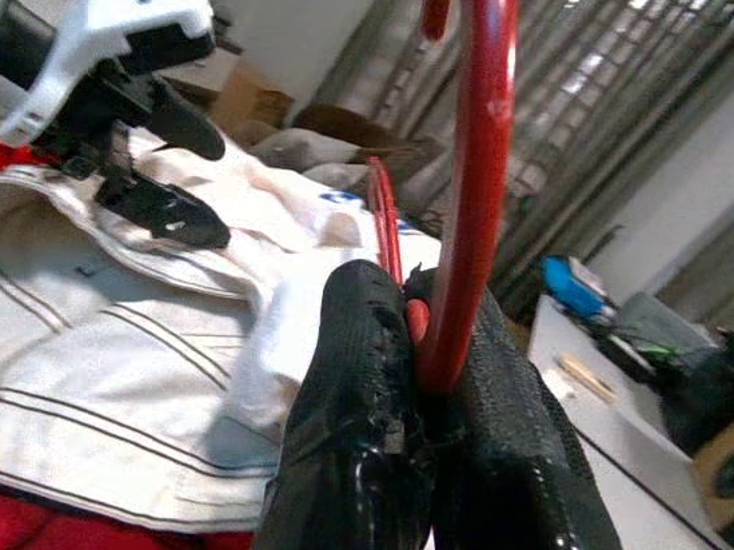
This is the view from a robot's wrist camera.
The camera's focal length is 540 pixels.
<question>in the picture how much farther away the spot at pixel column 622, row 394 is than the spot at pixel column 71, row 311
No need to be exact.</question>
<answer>33 in</answer>
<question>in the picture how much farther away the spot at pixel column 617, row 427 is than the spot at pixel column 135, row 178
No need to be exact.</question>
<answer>26 in</answer>
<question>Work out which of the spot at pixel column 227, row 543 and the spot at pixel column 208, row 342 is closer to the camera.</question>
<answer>the spot at pixel column 227, row 543</answer>
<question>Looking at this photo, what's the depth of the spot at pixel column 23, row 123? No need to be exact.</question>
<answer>9 in</answer>
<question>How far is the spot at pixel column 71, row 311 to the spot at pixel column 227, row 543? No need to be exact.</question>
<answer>6 in</answer>
